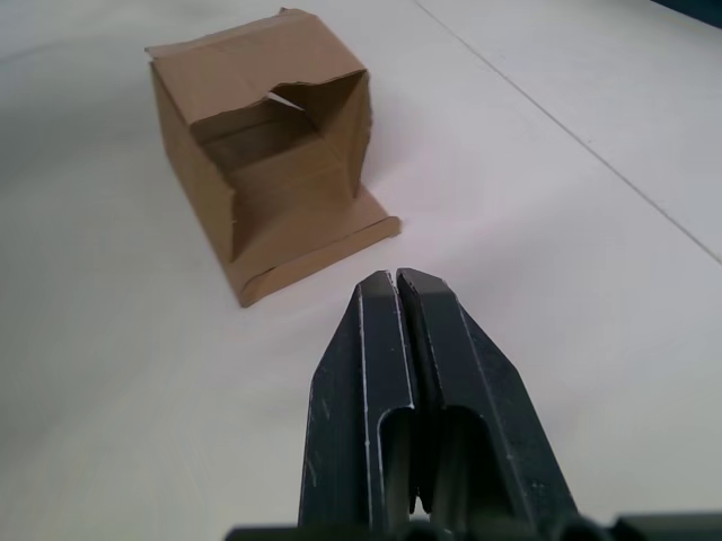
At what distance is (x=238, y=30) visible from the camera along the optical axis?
24.3cm

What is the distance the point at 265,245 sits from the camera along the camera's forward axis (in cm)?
23.3

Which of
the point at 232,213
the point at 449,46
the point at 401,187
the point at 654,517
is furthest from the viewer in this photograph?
the point at 449,46

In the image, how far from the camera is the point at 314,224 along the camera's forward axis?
0.791 ft

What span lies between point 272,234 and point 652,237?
0.217m

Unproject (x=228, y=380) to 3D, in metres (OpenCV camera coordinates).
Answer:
(-0.060, 0.053, 0.203)

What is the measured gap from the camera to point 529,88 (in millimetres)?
330

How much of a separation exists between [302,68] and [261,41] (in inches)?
1.37

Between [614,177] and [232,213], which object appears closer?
[232,213]

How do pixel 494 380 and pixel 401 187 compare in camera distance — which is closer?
pixel 494 380

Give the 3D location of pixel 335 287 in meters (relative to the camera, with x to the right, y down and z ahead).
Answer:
(-0.012, 0.012, 0.232)

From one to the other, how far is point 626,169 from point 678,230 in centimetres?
5.2

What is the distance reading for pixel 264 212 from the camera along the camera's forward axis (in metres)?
0.247

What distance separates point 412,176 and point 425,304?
21.4cm

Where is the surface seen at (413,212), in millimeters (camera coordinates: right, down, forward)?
(32, -31, 261)

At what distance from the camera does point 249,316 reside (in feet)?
0.725

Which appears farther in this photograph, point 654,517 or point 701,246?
point 701,246

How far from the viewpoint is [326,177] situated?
0.861 feet

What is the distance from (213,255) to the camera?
0.788 feet

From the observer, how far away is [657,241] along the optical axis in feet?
0.826

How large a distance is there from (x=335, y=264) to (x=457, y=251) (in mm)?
68

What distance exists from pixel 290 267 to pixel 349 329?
157 millimetres

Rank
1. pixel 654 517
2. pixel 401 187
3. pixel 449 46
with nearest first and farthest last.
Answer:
pixel 654 517, pixel 401 187, pixel 449 46
